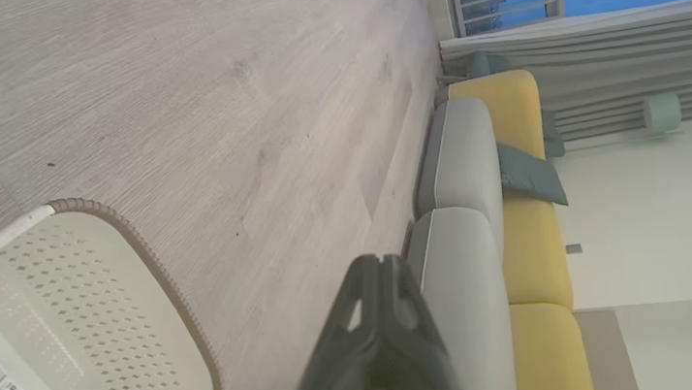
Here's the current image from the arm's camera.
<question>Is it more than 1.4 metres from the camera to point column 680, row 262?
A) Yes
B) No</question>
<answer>A</answer>
